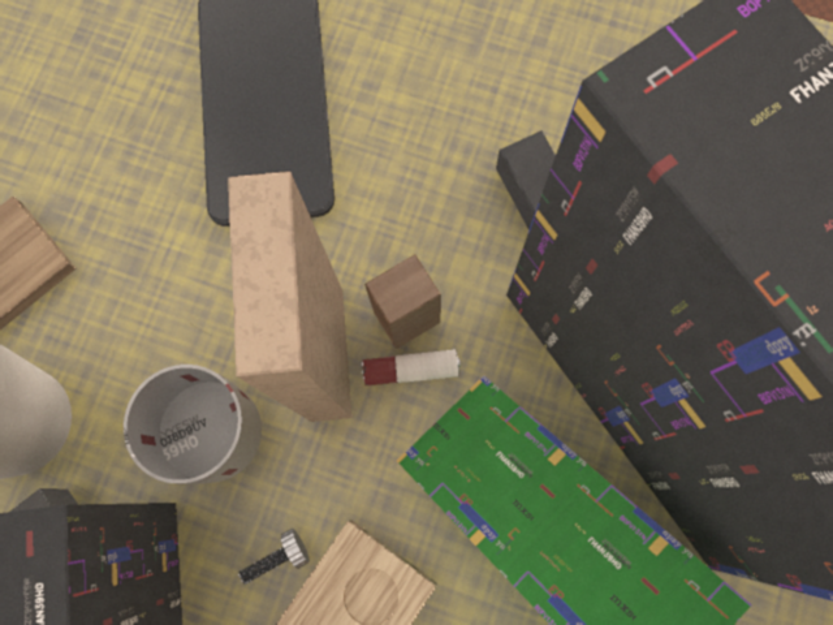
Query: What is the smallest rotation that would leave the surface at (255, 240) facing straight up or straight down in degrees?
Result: ~0°.
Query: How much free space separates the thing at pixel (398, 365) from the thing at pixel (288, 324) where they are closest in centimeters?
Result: ~0.8 cm.
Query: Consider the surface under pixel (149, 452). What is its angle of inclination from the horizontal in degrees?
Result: ~89°.
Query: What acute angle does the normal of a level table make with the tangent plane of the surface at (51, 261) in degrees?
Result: ~90°.
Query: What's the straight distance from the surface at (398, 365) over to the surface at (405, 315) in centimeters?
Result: ~5.1 cm.
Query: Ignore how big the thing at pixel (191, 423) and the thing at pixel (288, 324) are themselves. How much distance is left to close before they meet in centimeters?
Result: ~2.5 cm.
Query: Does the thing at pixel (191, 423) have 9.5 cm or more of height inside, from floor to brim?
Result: No.
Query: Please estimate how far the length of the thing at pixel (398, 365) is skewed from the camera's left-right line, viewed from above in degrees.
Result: ~6°.
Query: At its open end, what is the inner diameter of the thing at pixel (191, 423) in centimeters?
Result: ~5.2 cm.
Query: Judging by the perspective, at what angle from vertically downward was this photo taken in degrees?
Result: ~13°.
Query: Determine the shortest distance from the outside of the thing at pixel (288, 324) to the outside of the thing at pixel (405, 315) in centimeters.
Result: ~1.6 cm.
